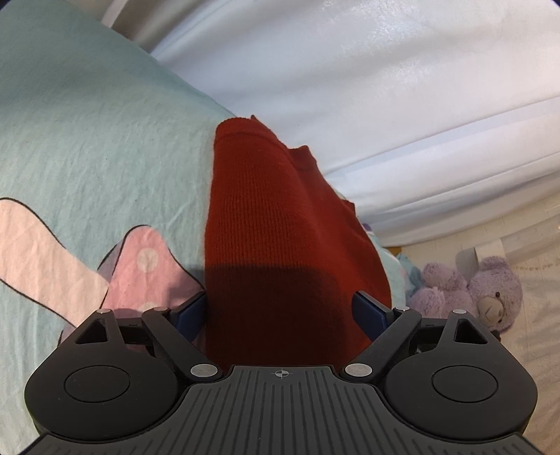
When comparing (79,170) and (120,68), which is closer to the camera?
(79,170)

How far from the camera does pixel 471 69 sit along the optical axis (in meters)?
0.219

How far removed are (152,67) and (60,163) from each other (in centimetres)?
12.1

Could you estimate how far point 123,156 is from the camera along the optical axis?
0.137m

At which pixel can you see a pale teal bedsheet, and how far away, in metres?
(87, 139), 0.117 metres

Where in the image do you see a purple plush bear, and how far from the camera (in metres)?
[482, 290], 0.458 metres

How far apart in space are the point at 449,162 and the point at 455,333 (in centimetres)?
42.6

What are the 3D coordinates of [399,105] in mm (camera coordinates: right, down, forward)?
(156, -169, 298)

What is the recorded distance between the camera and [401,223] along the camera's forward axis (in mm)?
667

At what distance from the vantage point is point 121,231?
0.412ft

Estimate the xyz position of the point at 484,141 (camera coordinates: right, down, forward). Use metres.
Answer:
(0.342, -0.153, 0.327)

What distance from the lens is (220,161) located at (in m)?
0.184

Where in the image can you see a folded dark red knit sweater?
(280, 224)

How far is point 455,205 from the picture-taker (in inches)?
22.70

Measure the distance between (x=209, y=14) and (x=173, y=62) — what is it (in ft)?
0.217

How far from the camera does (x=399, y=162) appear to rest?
0.411 m

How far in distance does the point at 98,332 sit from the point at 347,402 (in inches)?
3.42

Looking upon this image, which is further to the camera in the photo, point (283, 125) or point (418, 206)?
point (418, 206)

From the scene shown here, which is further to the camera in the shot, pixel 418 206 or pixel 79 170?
pixel 418 206

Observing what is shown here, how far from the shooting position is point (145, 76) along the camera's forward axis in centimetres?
15.9
